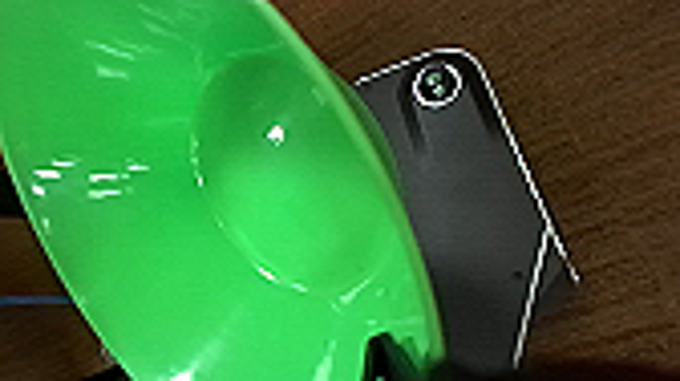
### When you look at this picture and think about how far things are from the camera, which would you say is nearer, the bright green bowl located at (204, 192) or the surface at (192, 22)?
The surface at (192, 22).

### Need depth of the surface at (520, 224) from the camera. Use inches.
15.1 inches.

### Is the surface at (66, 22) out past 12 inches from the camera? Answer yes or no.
No.

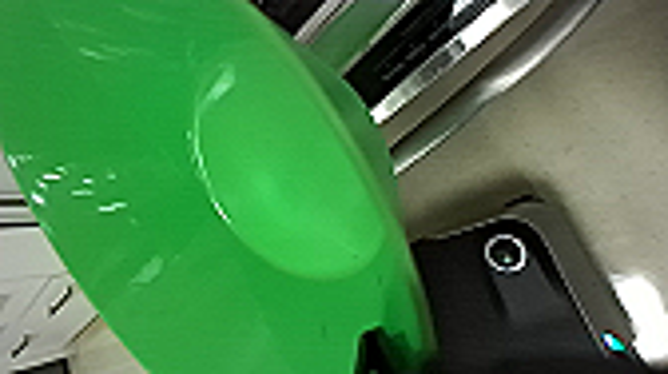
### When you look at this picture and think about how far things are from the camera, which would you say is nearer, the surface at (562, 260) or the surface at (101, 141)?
The surface at (101, 141).

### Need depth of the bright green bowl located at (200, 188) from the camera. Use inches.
8.1 inches.

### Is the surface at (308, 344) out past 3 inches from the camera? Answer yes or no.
Yes.

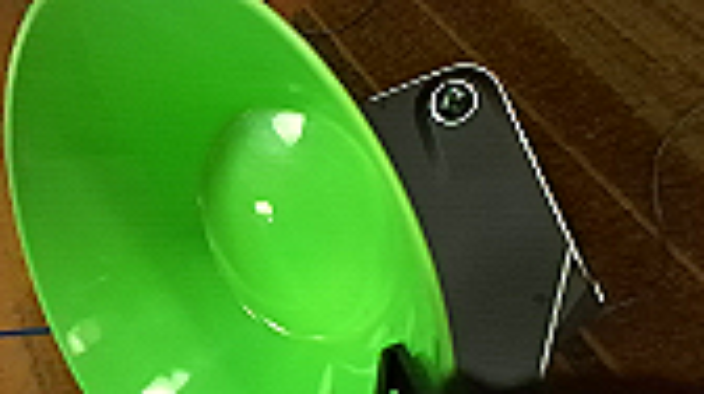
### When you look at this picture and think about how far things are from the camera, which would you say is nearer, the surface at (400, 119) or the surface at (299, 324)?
The surface at (299, 324).

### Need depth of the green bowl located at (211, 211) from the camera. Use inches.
7.3 inches.

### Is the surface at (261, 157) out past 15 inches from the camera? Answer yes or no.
No.

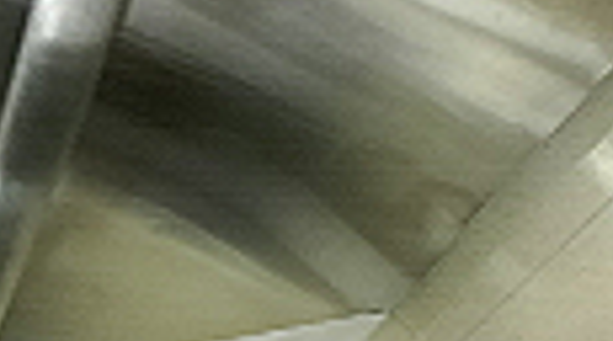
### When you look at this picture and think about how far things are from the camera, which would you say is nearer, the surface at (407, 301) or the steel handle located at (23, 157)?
The steel handle located at (23, 157).

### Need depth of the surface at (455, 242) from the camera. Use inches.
34.7 inches.

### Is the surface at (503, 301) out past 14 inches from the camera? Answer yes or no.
Yes.

